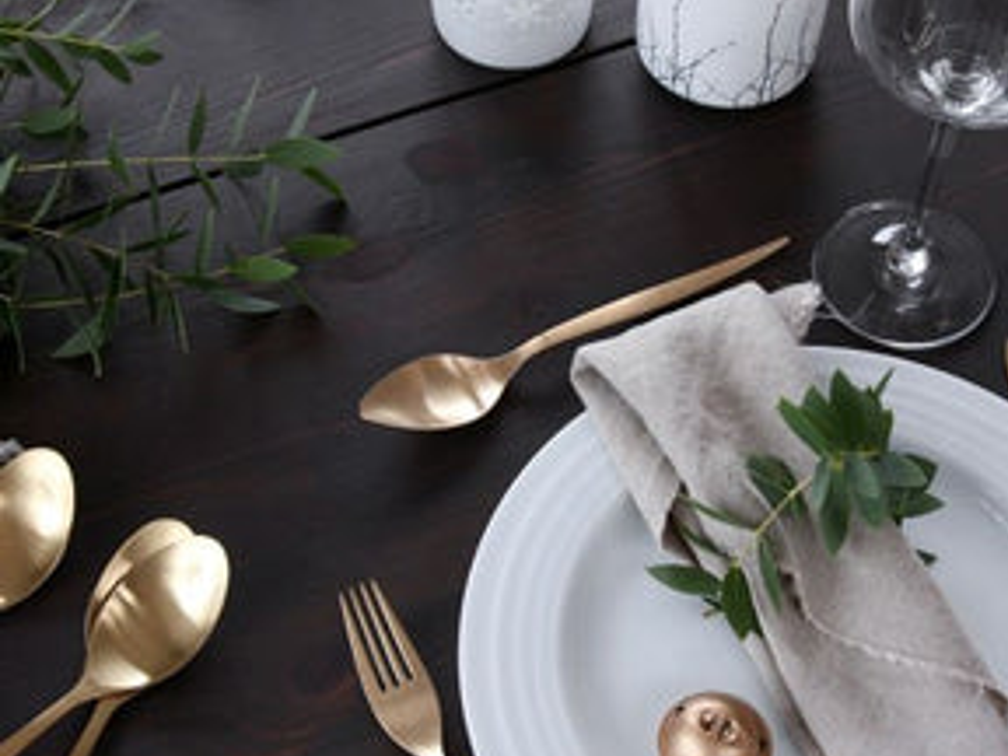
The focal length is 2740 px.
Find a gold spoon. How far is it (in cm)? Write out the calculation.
Pixel: (491, 376)
Opposite edges: (365, 418), (785, 243)
Span in pixels = √((785 - 365)² + (418 - 243)²) = 455 px
True span ≈ 16.7 cm
Distance = focal length · true span / span in pixels = 2740 · 16.7 / 455 = 100.6 cm
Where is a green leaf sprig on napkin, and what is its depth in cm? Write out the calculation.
Pixel: (810, 495)
Opposite edges: (684, 593), (890, 425)
Span in pixels = √((890 - 684)² + (593 - 425)²) = 266 px
True span ≈ 8.9 cm
Distance = focal length · true span / span in pixels = 2740 · 8.9 / 266 = 91.7 cm
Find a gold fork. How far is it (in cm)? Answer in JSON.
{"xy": [425, 743], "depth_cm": 92.5}
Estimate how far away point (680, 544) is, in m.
0.961
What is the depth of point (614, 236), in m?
1.072
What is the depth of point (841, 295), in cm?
104.9
